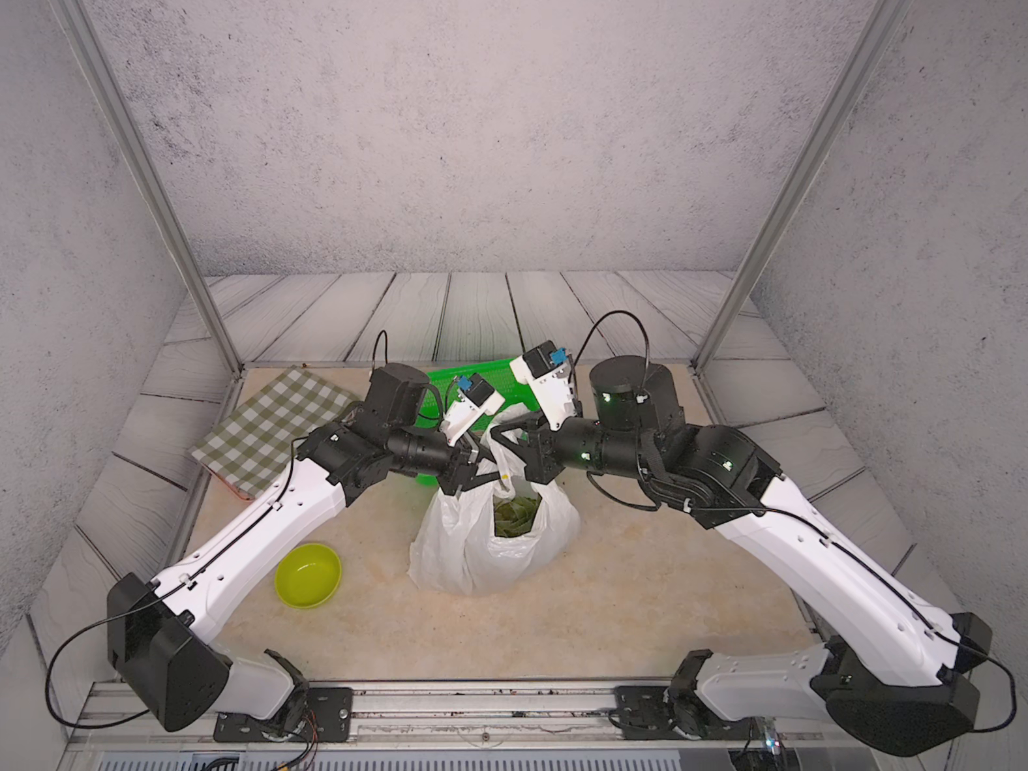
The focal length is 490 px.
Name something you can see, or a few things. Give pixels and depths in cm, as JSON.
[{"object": "aluminium base rail", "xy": [578, 715], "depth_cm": 76.0}]
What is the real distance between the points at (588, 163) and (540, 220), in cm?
13.3
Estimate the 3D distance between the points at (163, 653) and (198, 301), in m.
0.876
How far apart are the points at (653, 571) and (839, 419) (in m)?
0.413
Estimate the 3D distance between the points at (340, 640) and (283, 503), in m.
0.460
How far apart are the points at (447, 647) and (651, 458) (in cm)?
54.6
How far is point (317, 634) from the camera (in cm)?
83.0
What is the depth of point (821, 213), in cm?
88.1
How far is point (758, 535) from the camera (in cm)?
41.5
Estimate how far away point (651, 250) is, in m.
1.040
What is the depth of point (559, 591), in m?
0.873
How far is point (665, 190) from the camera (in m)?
0.942
